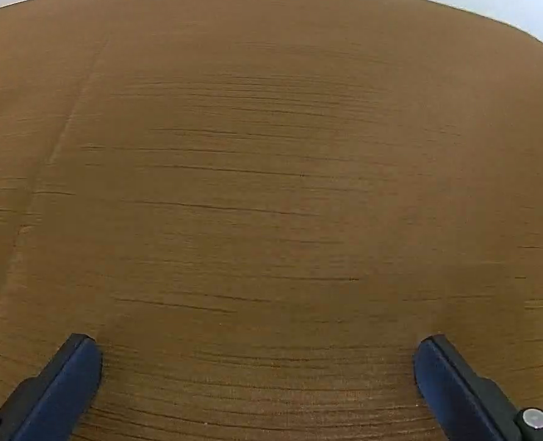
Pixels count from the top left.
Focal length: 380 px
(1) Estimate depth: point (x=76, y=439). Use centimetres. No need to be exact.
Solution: 9 cm.
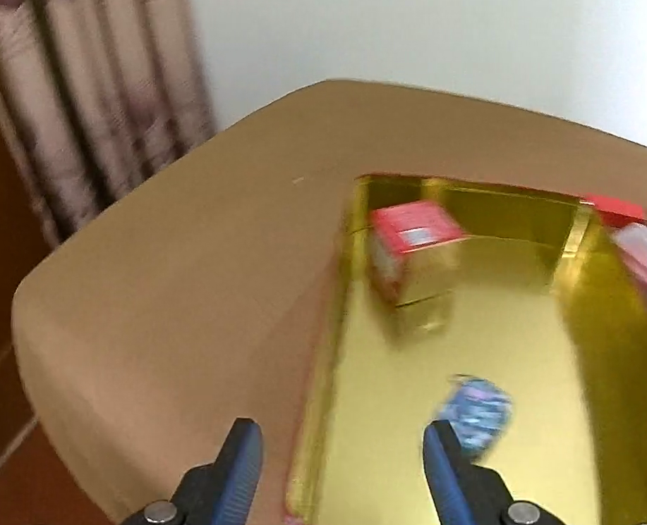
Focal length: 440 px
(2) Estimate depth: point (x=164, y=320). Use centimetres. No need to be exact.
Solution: 28 cm.
